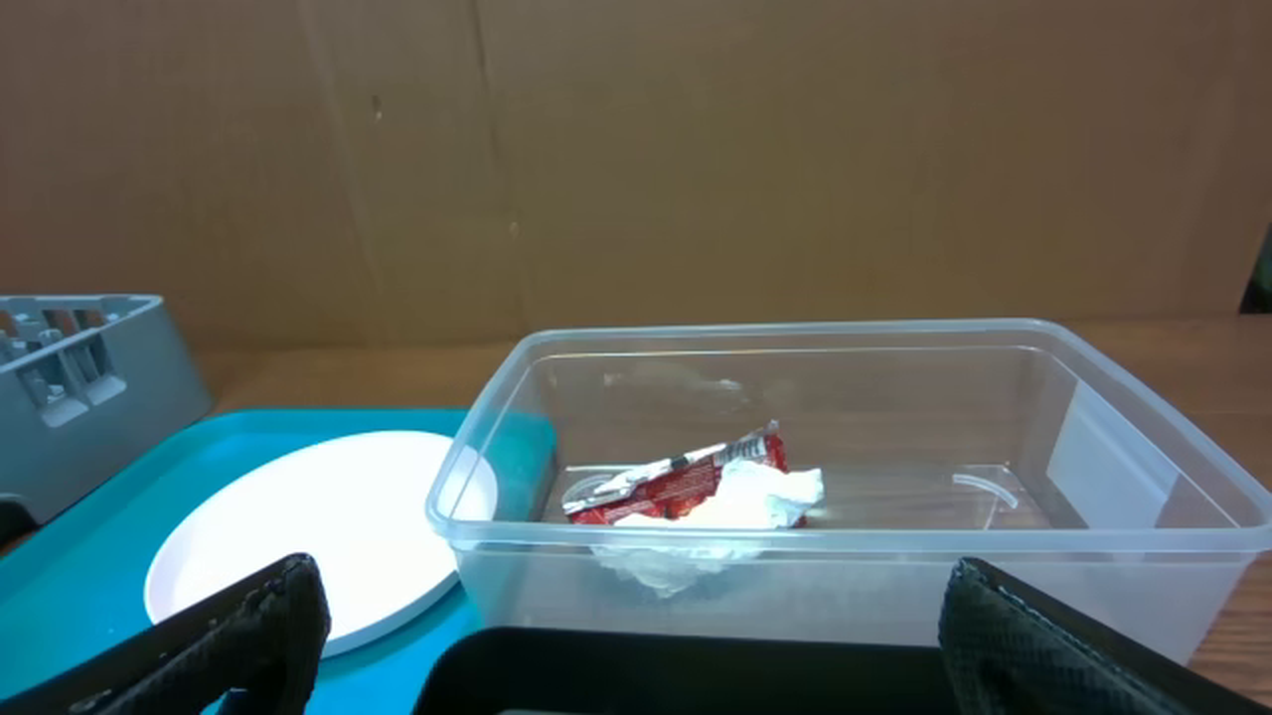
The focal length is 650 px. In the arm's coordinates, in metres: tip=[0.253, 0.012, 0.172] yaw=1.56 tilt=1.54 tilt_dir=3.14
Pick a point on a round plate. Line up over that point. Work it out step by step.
Round plate: at (328, 505)
Spot straight below the gripper: below the image
Offset right in the image ≈ -0.209 m
Offset up in the image ≈ 0.254 m
Image right, in the arm's axes = (cos(yaw), sin(yaw)) = (cos(1.56), sin(1.56)) = (0.011, 1.000)
Image up, in the arm's axes = (-sin(yaw), cos(yaw)) = (-1.000, 0.011)
Move = offset right × image right + offset up × image up = -0.209 × (0.011, 1.000) + 0.254 × (-1.000, 0.011) = (-0.256, -0.206) m
Goal = tip + move = (0.253, 0.012) + (-0.256, -0.206) = (-0.003, -0.194) m
Distance to move = √((-0.256)² + (-0.206)²) = 0.329 m
Lined up before moving (within 0.02 m)? 0.329 ≥ 0.02, so no
